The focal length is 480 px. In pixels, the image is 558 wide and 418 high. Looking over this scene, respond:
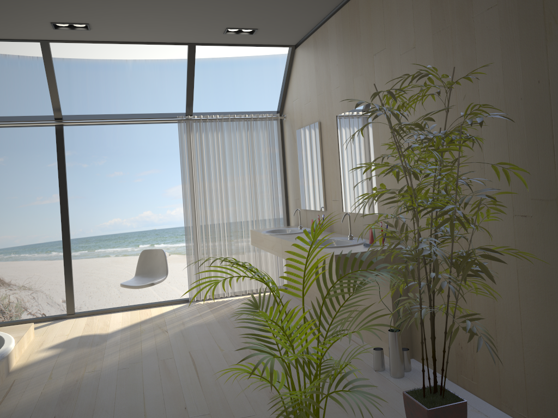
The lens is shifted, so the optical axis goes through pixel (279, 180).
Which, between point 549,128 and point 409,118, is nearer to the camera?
point 549,128

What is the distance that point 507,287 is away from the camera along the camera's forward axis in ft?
8.01

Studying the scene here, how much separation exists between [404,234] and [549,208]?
49.6 inches

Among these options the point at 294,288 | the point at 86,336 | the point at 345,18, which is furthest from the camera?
the point at 86,336

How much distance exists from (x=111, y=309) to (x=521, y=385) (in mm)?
4143

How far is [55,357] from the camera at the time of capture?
12.7 feet

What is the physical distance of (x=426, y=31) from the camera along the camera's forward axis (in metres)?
2.96

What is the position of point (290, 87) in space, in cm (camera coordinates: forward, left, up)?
(549, -13, 106)

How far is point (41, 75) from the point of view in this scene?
14.3 metres

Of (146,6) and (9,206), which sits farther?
(9,206)

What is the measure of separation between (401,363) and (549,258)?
1246 mm

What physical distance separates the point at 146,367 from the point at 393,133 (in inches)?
102

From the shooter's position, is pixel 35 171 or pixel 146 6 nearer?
pixel 146 6

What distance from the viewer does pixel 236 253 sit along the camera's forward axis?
5.52 m

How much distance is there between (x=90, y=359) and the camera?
148 inches

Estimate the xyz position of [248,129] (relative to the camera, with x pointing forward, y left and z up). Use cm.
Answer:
(564, 35, 59)

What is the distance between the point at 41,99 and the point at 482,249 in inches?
587

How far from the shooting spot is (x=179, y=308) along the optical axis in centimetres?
522

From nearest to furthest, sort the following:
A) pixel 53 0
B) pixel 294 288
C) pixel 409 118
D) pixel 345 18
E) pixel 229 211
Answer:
pixel 294 288 → pixel 409 118 → pixel 53 0 → pixel 345 18 → pixel 229 211

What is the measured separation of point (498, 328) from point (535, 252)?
0.51 m

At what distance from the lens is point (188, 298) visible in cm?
549

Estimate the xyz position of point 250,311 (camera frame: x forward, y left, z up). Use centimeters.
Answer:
(213, 12, -58)

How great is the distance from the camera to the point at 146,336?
14.0ft
